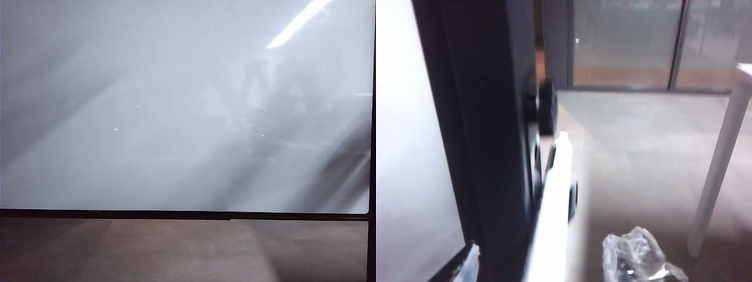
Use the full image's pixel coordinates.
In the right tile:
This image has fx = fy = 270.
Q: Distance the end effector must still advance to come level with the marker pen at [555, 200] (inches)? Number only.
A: 1.2
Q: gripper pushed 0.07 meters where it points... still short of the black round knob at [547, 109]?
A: no
